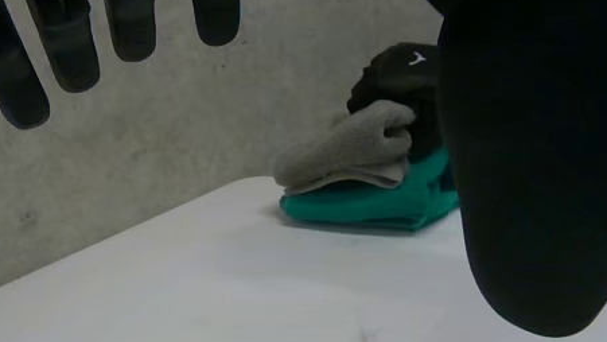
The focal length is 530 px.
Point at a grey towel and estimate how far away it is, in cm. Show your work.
Location: (365, 146)
Edges: (288, 151), (410, 143)
Apparent span = √((410 − 288)² + (151 − 143)²) = 122 px
True span ≈ 14.4 cm
Distance = focal length × true span / apparent span = 530 × 14.4 / 122 = 62.6 cm
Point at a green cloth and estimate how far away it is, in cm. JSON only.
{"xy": [423, 199], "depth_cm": 56.8}
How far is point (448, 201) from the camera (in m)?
0.620
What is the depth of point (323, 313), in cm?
47.6
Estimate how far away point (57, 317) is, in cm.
57.8
